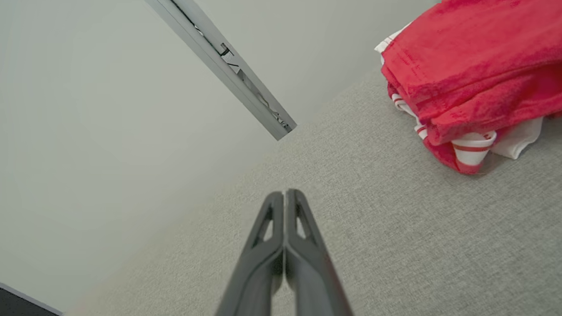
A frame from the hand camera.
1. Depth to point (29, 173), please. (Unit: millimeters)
711 mm
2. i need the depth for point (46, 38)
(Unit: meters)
0.562 m
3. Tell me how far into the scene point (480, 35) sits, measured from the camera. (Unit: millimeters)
204 mm
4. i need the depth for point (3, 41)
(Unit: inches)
21.8 in
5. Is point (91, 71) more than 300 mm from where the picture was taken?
yes
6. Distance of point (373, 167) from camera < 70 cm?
yes
